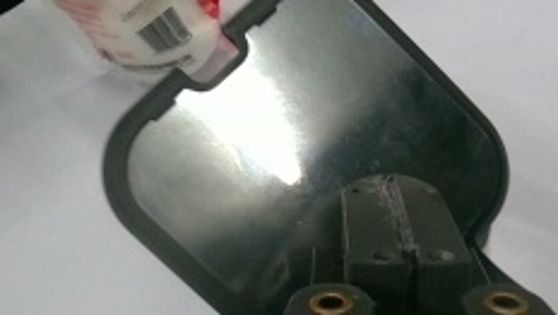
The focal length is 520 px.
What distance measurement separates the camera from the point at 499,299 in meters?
0.070

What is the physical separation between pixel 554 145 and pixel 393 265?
17.6cm

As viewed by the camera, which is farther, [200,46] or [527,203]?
[200,46]

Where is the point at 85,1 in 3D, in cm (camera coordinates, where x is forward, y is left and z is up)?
(29.9, 10.1, 8.2)

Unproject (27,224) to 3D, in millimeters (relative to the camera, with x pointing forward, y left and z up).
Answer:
(322, 145, -40)

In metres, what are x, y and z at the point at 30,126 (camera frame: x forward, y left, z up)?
(0.383, 0.168, 0.020)

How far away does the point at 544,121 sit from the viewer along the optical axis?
229mm

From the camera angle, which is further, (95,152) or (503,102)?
(95,152)

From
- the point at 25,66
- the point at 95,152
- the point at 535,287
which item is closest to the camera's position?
the point at 535,287

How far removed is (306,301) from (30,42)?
1.472 feet

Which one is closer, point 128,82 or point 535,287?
point 535,287

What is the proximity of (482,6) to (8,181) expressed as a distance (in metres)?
0.310

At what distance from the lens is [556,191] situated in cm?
20.6

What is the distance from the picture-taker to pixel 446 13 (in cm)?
29.8

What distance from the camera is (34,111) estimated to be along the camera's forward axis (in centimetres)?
39.2

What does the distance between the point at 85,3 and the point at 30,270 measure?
14.7 cm

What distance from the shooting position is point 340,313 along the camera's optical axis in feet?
0.226

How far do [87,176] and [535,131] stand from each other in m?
0.250

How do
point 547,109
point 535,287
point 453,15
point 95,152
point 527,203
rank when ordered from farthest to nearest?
point 95,152 → point 453,15 → point 547,109 → point 527,203 → point 535,287

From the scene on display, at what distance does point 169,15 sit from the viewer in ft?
0.983

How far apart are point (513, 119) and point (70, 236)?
241 millimetres

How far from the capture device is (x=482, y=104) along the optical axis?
248 millimetres

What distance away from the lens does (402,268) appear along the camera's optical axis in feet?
0.258
